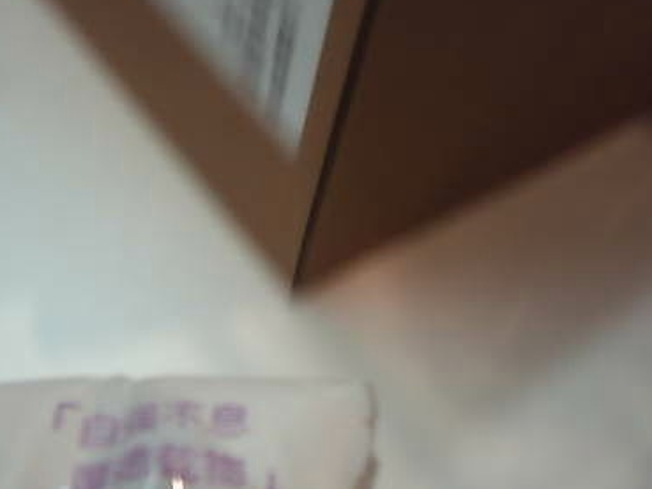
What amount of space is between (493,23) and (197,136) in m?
0.07

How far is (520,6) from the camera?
0.17 metres

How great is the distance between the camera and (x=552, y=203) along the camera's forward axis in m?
0.23

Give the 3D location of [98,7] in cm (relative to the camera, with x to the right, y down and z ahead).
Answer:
(-5.9, -6.1, 20.9)

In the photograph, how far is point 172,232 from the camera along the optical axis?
0.627 ft

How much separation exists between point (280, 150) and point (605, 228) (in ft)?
0.33

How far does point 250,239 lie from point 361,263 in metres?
0.03

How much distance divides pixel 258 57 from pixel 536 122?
0.265 feet

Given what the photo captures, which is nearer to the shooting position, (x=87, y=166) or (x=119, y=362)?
(x=119, y=362)

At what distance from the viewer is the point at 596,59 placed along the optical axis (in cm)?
20.6

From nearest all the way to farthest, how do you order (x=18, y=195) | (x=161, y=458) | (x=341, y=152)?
(x=161, y=458), (x=341, y=152), (x=18, y=195)

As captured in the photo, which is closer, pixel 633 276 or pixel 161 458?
pixel 161 458

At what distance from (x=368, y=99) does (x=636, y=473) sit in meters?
0.10

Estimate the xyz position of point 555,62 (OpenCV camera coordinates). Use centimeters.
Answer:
(5.1, -4.1, 19.2)

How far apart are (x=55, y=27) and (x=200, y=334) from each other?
110 mm

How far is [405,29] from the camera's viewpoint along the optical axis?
0.14m

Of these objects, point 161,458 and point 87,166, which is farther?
point 87,166

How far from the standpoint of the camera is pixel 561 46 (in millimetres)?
189

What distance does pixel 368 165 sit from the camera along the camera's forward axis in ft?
0.55

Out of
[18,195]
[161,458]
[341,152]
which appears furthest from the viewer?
[18,195]

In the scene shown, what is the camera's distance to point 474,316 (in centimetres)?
19.4

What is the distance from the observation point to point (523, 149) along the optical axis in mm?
216

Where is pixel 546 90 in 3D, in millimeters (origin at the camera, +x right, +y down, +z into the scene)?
(52, -36, 200)
